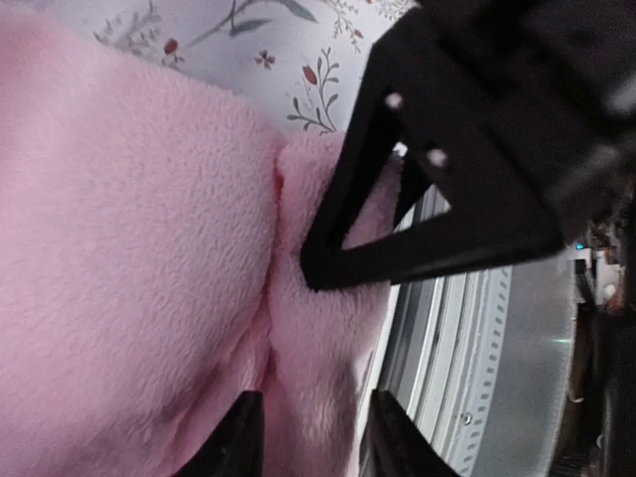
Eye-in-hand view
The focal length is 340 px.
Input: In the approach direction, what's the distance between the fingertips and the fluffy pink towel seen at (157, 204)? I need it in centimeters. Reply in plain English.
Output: The along-axis distance from the fingertips to the fluffy pink towel works out to 2.3 cm.
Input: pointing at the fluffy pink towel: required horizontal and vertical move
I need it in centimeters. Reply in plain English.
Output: Lining up the fingers on the fluffy pink towel means moving them 4.6 cm to the left and 5.6 cm up.
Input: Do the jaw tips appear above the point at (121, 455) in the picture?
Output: Yes.
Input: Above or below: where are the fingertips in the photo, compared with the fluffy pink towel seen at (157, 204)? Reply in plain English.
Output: The fingertips appear below the fluffy pink towel seen at (157, 204) in the photo.
